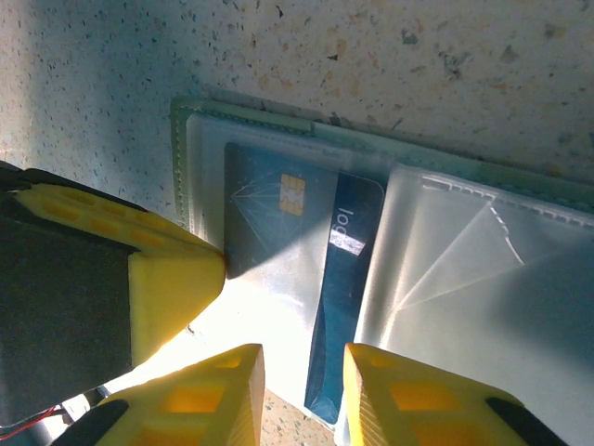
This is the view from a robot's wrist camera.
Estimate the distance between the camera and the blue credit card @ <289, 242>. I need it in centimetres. 11.4
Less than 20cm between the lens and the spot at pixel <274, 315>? yep
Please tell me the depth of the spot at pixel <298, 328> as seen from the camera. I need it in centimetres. 12.2
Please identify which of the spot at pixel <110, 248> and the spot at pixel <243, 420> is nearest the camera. spot at pixel <243, 420>
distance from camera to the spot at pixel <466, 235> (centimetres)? 8.2
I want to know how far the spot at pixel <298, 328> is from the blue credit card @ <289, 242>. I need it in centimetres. 3.1
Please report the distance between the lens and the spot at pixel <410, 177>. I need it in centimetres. 8.5
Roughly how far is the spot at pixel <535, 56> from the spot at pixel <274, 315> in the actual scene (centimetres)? 10.2
